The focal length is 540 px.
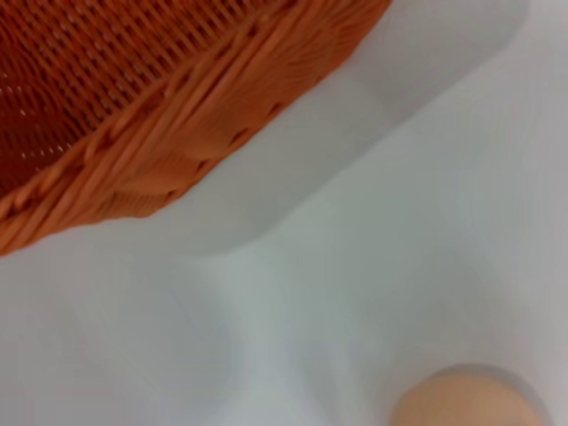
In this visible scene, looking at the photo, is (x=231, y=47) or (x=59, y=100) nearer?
(x=231, y=47)

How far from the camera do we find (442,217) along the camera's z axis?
0.733 ft

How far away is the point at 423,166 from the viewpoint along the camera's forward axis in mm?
228

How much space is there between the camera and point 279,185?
236 mm

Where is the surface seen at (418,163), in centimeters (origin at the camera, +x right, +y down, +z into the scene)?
(5.4, -2.1, 22.8)

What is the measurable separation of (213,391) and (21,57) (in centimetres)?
17.6

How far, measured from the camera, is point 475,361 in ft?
0.718

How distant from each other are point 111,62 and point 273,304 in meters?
0.131

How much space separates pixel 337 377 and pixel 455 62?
0.144 m

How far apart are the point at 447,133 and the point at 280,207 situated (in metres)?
0.078

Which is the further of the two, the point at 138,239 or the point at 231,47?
the point at 138,239

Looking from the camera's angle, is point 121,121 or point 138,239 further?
point 138,239

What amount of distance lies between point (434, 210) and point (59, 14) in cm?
19.3

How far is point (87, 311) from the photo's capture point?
0.245 meters

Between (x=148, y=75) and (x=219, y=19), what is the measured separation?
40 millimetres

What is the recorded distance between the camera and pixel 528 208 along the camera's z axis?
0.717ft

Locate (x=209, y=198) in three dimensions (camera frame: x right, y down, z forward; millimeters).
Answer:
(-36, -7, 240)

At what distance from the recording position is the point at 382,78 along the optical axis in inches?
9.31

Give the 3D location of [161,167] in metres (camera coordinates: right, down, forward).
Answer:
(-0.043, -0.016, 0.183)

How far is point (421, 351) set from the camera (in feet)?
0.730

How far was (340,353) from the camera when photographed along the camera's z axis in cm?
22.7
